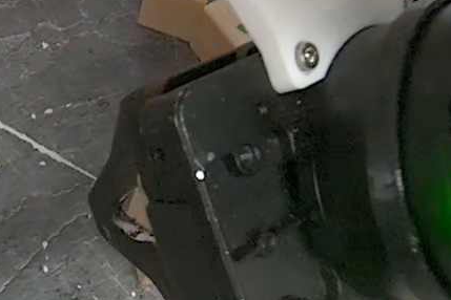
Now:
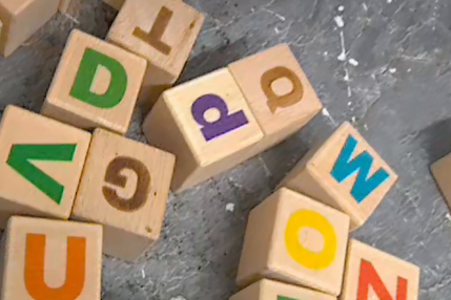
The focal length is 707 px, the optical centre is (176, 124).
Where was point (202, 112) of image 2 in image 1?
hidden
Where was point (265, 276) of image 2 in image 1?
out of view
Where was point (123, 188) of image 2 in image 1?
hidden
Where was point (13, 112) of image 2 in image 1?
hidden
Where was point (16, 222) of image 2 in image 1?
hidden
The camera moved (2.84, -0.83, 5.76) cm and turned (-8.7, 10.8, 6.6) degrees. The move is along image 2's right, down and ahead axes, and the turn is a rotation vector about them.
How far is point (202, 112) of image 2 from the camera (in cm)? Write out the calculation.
Match in image 1: hidden, so can't triangulate
Depth ≈ 25.5 cm
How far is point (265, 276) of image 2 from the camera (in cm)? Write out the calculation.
Match in image 1: out of view, so can't triangulate
Depth ≈ 24.5 cm
